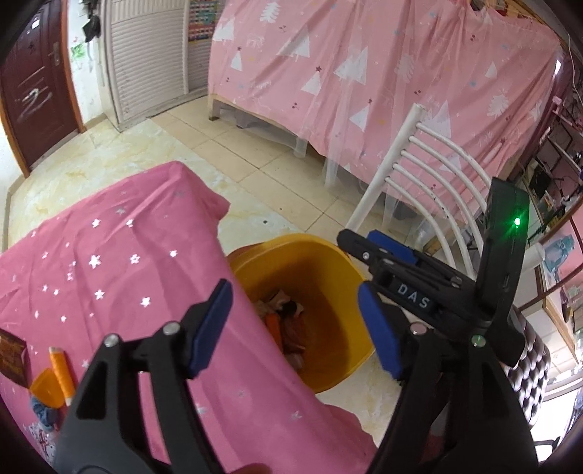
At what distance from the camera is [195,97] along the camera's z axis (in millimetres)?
1873

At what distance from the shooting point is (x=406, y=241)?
1.286 metres

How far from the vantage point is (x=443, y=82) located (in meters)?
0.759

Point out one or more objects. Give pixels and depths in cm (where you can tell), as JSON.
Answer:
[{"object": "orange thread spool", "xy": [60, 368]}, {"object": "yellow bin", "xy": [327, 262], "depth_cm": 38.2}, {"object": "pink tablecloth", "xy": [109, 278], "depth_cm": 15.6}]

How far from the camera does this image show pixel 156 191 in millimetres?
221

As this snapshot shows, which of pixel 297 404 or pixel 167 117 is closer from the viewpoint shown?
pixel 297 404

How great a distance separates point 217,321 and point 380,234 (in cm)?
18.7

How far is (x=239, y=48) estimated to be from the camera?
1098mm

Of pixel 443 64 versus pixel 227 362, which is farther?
pixel 443 64

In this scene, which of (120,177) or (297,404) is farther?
(120,177)

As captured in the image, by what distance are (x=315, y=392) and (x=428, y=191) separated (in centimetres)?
39.8

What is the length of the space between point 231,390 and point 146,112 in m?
2.281

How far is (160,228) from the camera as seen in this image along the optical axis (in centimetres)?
19.7

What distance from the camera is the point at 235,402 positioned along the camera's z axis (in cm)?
12.6

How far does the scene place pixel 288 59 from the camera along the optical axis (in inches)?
40.96

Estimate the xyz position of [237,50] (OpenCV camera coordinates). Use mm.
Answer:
(-381, -1205, 1109)

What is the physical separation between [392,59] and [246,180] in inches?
42.58

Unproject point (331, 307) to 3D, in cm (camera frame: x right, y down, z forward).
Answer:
(7.3, 15.5, 42.7)
